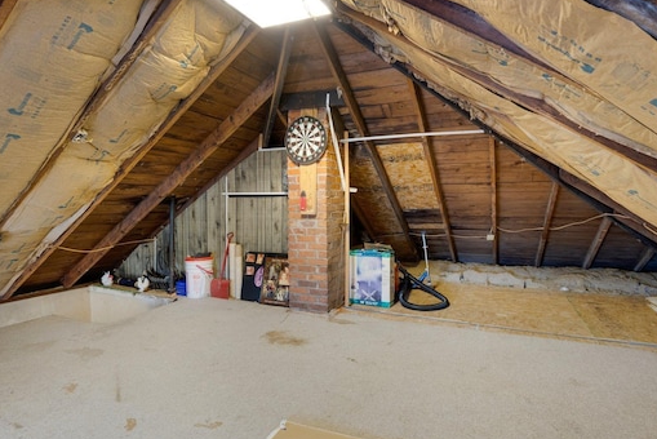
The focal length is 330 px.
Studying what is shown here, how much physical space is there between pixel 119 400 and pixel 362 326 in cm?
185

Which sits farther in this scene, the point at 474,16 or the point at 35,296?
the point at 35,296

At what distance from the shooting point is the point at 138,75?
238cm

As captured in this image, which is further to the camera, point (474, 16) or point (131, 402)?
point (131, 402)

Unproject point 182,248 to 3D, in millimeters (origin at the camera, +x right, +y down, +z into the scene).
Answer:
(-1934, 388, 4649)

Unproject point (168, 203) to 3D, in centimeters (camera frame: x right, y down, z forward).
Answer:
(-197, -21, 432)

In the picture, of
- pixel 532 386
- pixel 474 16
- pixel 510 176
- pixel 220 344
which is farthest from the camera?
pixel 510 176

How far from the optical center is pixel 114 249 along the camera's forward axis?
4533 mm

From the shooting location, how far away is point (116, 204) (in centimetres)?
380

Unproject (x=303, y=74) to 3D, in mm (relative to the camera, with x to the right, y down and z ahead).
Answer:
(-222, -1438, 3244)

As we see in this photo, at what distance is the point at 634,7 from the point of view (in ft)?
2.26

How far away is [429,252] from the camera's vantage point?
200 inches

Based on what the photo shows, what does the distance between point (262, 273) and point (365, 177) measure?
1712mm

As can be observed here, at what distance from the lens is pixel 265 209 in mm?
4166

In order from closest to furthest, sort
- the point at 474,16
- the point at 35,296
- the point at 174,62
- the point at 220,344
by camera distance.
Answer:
the point at 474,16, the point at 174,62, the point at 220,344, the point at 35,296

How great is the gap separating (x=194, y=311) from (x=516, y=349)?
10.3 ft

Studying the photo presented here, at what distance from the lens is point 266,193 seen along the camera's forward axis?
13.5ft

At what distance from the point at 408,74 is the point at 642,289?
404cm

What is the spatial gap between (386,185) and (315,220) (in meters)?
1.10

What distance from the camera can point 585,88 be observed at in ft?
3.38

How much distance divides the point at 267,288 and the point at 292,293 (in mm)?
439

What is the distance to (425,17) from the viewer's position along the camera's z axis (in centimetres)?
129

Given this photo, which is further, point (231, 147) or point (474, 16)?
point (231, 147)
